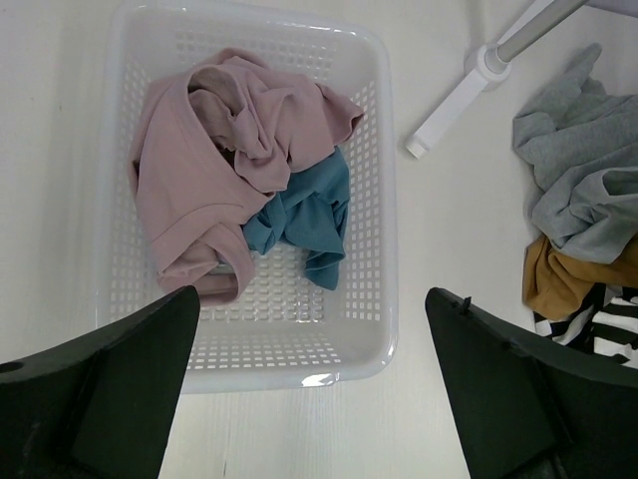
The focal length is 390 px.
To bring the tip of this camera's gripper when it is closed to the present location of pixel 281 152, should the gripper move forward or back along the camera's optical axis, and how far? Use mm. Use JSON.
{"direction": "forward", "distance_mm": 200}

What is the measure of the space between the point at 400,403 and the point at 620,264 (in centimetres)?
32.8

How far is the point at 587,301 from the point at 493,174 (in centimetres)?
20.8

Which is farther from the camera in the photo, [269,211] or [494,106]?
[494,106]

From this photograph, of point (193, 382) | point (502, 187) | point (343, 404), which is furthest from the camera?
point (502, 187)

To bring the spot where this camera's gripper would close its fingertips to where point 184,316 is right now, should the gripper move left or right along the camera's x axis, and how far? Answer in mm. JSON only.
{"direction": "left", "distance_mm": 44}

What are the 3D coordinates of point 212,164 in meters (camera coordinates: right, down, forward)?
(-0.091, -0.066, 0.327)

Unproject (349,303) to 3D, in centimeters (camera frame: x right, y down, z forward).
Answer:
(3.1, 6.5, 42.0)

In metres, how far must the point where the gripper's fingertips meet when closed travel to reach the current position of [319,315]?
0.309

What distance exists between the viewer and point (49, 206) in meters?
0.403

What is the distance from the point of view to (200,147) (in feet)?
1.041

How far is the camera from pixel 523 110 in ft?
1.808

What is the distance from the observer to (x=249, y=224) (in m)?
0.385

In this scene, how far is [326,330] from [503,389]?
1.152ft

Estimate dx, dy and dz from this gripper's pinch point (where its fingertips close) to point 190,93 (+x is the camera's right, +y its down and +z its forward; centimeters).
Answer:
(-9.9, -13.5, 15.1)

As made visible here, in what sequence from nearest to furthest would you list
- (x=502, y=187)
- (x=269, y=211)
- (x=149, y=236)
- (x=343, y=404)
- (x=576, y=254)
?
(x=149, y=236), (x=269, y=211), (x=343, y=404), (x=576, y=254), (x=502, y=187)

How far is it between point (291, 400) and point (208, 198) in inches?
9.51

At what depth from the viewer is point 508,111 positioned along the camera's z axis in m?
0.550

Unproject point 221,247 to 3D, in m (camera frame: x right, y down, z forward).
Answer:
(-0.095, 0.005, 0.374)

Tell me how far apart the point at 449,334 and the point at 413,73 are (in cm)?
48.2

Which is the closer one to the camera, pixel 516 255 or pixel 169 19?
pixel 169 19

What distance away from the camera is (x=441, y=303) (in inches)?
5.24

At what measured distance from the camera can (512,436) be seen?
0.278 feet

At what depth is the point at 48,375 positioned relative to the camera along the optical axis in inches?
2.56

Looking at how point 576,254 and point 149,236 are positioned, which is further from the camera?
point 576,254

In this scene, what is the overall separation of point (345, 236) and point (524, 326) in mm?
281

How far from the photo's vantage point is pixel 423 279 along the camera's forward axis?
487 millimetres
